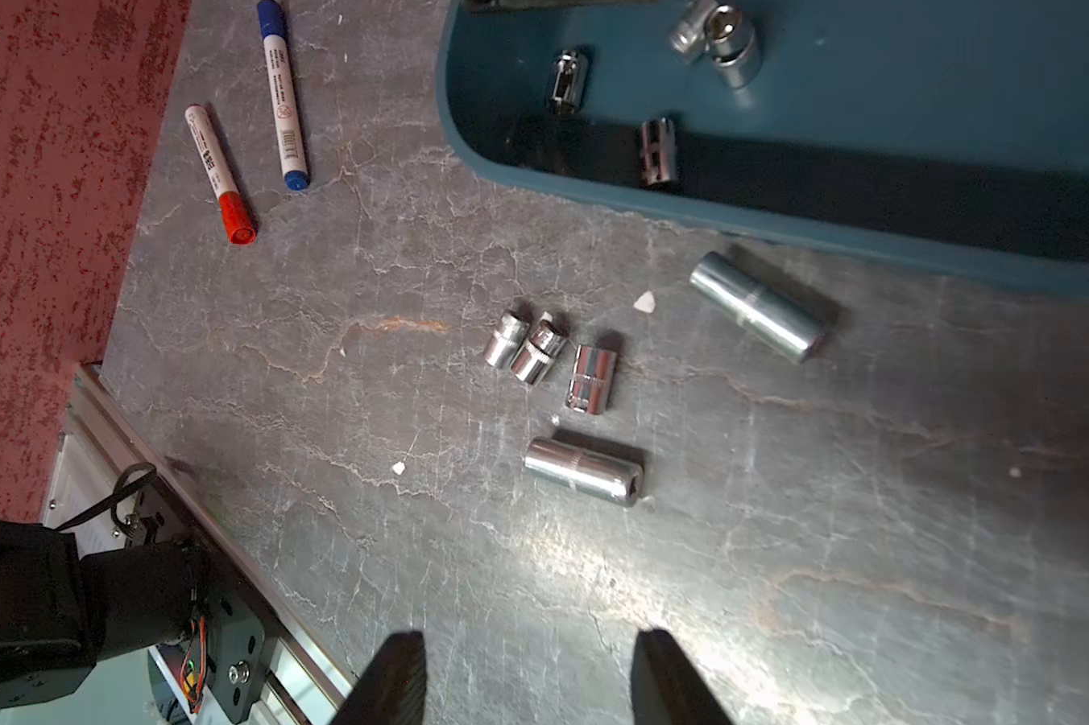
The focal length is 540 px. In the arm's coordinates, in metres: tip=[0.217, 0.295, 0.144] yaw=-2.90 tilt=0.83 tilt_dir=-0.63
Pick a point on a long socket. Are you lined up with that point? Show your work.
Long socket: at (759, 306)
Where the gripper would land if lowered straight down: (724, 547)
Gap right in the picture ≈ 0.020 m
Gap up in the picture ≈ 0.081 m
Picture right, in the arm's axes = (cos(yaw), sin(yaw)) = (cos(-2.90), sin(-2.90)) = (-0.971, -0.239)
Picture up, in the arm's axes = (-sin(yaw), cos(yaw)) = (0.239, -0.971)
Move = gap right * picture right + gap up * picture up = 0.020 * (-0.971, -0.239) + 0.081 * (0.239, -0.971) = (0.000, -0.083) m
Target = tip + move = (0.217, 0.295) + (0.000, -0.083) = (0.217, 0.212) m
Distance to move = sqrt(0.000^2 + (-0.083)^2) = 0.083 m
Lined up (within 0.02 m)? 0.083 >= 0.02, so no
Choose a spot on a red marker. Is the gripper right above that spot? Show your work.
Red marker: at (221, 170)
Where the gripper would land if lowered straight down: (724, 547)
Gap right in the picture ≈ -0.353 m
Gap up in the picture ≈ 0.222 m
Picture right, in the arm's axes = (cos(yaw), sin(yaw)) = (cos(-2.90), sin(-2.90)) = (-0.971, -0.239)
Picture up, in the arm's axes = (-sin(yaw), cos(yaw)) = (0.239, -0.971)
Move = gap right * picture right + gap up * picture up = -0.353 * (-0.971, -0.239) + 0.222 * (0.239, -0.971) = (0.396, -0.131) m
Target = tip + move = (0.217, 0.295) + (0.396, -0.131) = (0.613, 0.164) m
Distance to move = sqrt(0.396^2 + (-0.131)^2) = 0.417 m
Lined up (within 0.02 m)? 0.417 >= 0.02, so no
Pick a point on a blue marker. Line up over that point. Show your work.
Blue marker: at (282, 96)
Where the gripper would land if lowered straight down: (724, 547)
Gap right in the picture ≈ -0.278 m
Gap up in the picture ≈ 0.253 m
Picture right, in the arm's axes = (cos(yaw), sin(yaw)) = (cos(-2.90), sin(-2.90)) = (-0.971, -0.239)
Picture up, in the arm's axes = (-sin(yaw), cos(yaw)) = (0.239, -0.971)
Move = gap right * picture right + gap up * picture up = -0.278 * (-0.971, -0.239) + 0.253 * (0.239, -0.971) = (0.330, -0.179) m
Target = tip + move = (0.217, 0.295) + (0.330, -0.179) = (0.547, 0.116) m
Distance to move = sqrt(0.330^2 + (-0.179)^2) = 0.375 m
Lined up already (within 0.02 m)? 0.375 >= 0.02, so no
